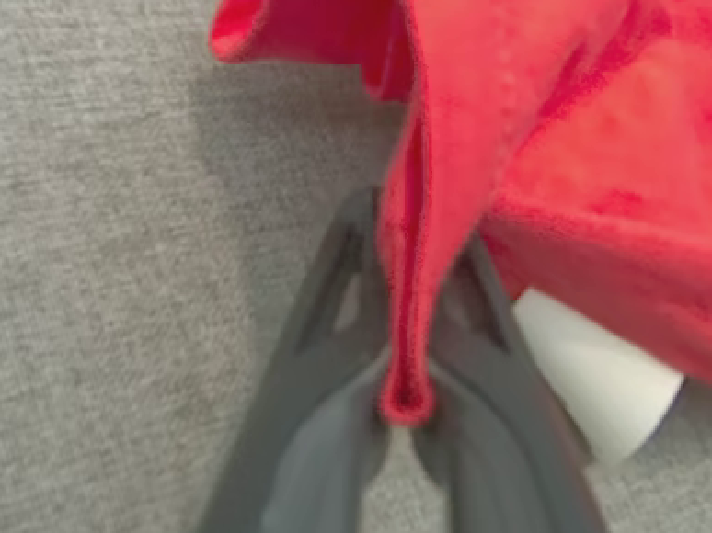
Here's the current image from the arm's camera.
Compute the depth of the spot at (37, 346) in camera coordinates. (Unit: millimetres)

110

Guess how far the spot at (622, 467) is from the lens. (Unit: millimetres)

146

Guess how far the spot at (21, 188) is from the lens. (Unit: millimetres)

115

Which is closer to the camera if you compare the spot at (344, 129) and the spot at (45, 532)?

spot at (45, 532)

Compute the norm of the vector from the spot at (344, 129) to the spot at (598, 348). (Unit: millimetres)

51

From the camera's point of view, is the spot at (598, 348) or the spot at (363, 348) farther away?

spot at (598, 348)

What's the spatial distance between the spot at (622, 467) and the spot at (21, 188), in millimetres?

100

